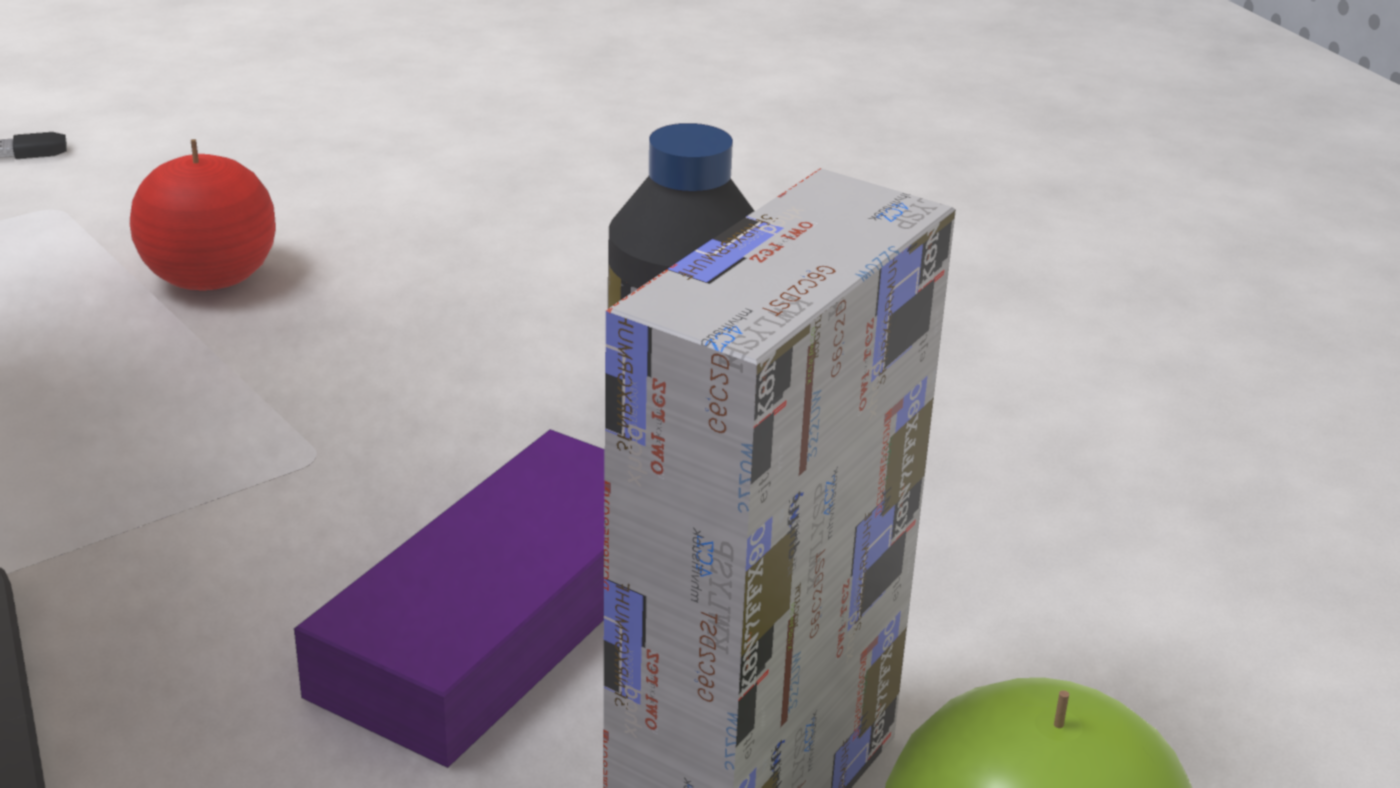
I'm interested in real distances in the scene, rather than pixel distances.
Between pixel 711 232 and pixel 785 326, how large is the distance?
241 millimetres

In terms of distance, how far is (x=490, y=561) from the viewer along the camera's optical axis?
582mm

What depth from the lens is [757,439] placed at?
409mm

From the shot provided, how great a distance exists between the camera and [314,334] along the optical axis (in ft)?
2.491

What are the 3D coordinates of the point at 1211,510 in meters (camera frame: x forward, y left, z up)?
(0.671, -0.188, -0.043)

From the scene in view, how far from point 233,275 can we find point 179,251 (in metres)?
0.026

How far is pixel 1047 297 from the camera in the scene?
80.7 centimetres

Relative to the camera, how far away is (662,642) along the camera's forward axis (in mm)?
453

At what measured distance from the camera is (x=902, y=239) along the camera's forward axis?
44.9 cm

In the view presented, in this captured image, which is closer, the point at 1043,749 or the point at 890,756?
the point at 1043,749

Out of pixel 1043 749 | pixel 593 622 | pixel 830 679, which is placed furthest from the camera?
pixel 593 622

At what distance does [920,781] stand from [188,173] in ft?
1.463

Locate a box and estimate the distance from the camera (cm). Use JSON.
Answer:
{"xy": [467, 606], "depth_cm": 56.2}

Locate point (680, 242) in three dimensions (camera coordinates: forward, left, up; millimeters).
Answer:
(645, 7, 54)

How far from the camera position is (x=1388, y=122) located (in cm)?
99.1

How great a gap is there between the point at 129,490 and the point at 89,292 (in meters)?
0.157

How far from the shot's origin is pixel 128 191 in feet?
2.850

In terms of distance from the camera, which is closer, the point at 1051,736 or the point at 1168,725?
the point at 1051,736
